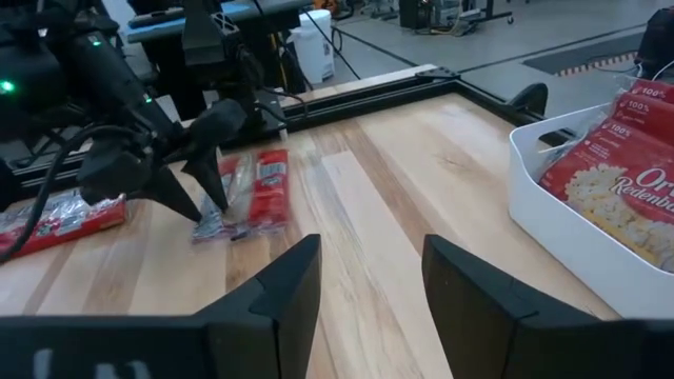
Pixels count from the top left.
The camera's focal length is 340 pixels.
1. I'm aiming for the white basket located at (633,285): left or right from here?
right
2. What's the camera depth reading for the white basket?
21 cm
